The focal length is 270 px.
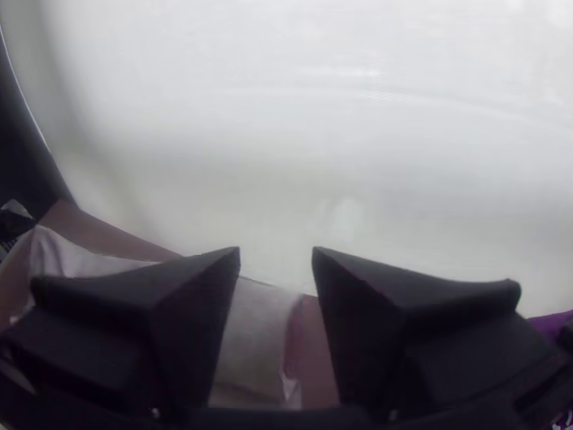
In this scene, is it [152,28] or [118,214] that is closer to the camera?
[152,28]

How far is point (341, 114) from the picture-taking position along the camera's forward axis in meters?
0.301

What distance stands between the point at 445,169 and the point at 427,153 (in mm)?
33

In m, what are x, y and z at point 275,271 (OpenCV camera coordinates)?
(-0.022, 0.120, 0.577)

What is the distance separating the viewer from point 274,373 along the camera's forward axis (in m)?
0.294

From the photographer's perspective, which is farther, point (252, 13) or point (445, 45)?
point (252, 13)

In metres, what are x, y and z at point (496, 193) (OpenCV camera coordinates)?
(0.280, -0.018, 0.286)

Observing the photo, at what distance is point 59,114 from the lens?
21.22 inches

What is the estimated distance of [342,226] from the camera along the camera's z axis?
0.428 meters

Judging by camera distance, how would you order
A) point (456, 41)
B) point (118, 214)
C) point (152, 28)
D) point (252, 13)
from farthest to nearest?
point (118, 214), point (152, 28), point (252, 13), point (456, 41)

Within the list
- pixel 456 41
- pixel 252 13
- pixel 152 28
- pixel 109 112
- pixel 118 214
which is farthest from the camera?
pixel 118 214

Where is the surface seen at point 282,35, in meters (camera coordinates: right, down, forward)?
(-0.003, -0.195, 0.252)

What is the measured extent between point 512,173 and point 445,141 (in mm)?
111

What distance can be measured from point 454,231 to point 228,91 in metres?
0.380

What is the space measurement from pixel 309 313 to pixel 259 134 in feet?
0.821

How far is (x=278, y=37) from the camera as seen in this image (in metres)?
0.256

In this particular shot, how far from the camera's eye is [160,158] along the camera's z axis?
0.486 m

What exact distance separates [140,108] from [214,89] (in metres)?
0.179

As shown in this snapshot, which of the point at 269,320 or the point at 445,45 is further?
the point at 269,320

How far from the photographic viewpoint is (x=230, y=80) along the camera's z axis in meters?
0.316

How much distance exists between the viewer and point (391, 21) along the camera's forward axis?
0.668 feet

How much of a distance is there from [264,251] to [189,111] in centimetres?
30.7

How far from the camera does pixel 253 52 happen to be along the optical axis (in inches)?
10.95
